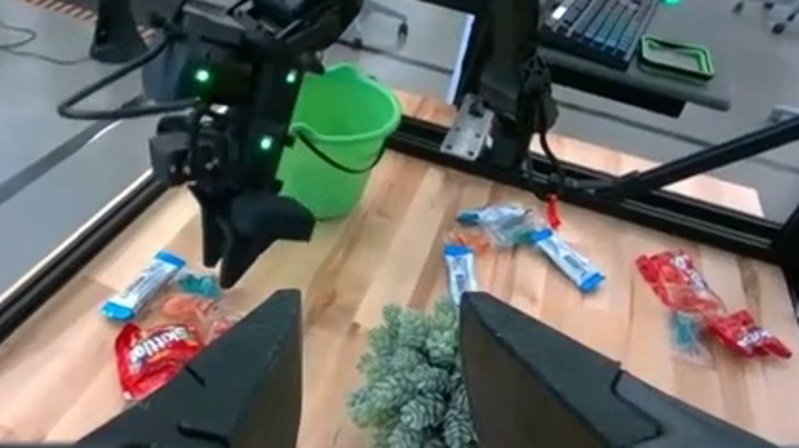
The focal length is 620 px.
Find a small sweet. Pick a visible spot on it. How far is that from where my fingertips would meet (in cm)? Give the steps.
Where the fingertips would meet: pixel (385, 318), depth ~ 11.0 cm
Small sweet: pixel (121, 307), depth ~ 57.4 cm
Forward = object depth - fingertip depth = 57.4 - 11.0 = 46.4 cm
Right of the fingertips ~ -20.2 cm
Down from the fingertips ~ 7.2 cm
Distance = sqrt(forward**2 + right**2 + down**2) = sqrt(46.4**2 + (-20.2)**2 + 7.2**2) = 51.1 cm
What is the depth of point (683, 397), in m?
0.578
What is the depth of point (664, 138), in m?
2.718
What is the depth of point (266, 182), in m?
0.529
